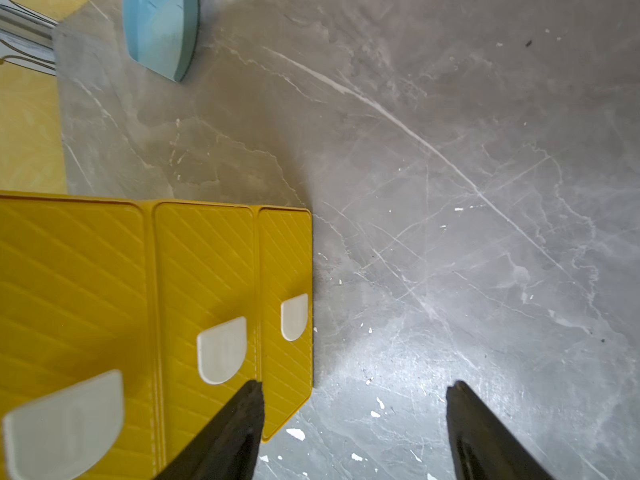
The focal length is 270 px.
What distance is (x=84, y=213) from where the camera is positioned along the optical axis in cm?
13.8

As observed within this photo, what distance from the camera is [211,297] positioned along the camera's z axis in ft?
0.615

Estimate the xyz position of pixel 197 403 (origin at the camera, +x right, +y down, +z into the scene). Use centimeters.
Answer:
(-7.7, 9.7, 18.2)

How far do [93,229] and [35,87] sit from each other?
705 mm

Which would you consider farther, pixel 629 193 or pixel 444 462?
pixel 444 462

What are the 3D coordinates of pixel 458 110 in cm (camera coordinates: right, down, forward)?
(10.9, -9.5, 20.2)

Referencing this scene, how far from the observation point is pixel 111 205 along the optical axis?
0.145 metres

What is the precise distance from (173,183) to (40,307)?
0.313 m

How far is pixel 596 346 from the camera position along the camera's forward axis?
163mm

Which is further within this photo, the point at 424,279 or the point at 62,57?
the point at 62,57

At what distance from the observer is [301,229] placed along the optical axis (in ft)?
0.872

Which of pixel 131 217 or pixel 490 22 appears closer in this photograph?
pixel 131 217

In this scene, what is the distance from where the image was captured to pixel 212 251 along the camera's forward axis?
0.187 metres

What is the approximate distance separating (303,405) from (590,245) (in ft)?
0.986

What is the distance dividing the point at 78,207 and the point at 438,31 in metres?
0.257

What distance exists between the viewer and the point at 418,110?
0.716 ft

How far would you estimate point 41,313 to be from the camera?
127mm
